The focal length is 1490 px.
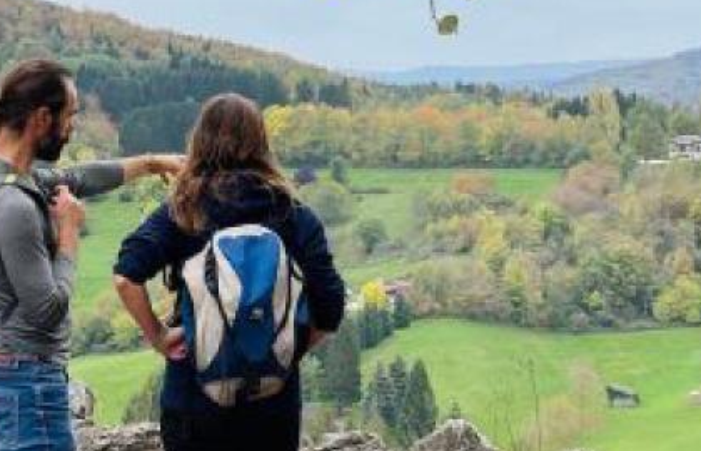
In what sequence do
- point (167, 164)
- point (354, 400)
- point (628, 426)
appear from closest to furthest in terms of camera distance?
point (167, 164), point (354, 400), point (628, 426)

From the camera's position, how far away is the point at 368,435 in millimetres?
6415

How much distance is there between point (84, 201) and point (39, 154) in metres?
0.52

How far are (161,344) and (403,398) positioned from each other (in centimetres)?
4520

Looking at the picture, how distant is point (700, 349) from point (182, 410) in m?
76.1

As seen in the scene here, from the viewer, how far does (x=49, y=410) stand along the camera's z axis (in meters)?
4.61

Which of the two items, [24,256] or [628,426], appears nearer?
[24,256]

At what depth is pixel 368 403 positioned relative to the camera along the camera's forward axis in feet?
140

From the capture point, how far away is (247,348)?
432 centimetres

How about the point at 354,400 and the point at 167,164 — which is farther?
the point at 354,400

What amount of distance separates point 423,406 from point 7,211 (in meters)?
43.2

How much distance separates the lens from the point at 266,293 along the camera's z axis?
435 cm

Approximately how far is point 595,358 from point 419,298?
9.75m

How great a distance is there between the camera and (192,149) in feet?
14.8

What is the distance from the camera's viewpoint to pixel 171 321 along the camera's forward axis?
4.62 metres

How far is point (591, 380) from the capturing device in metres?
67.8

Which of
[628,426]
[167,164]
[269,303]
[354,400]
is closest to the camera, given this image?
[269,303]

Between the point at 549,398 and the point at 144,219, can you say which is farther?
the point at 549,398

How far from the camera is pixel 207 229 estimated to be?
14.6 ft

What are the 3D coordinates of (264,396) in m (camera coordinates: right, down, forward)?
(-0.25, 0.50, 4.40)

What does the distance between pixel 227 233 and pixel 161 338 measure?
0.42 m

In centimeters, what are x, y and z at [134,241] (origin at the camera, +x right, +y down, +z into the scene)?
(-65, 5, 448)

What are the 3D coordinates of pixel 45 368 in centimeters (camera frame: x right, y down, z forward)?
(-93, 43, 458)
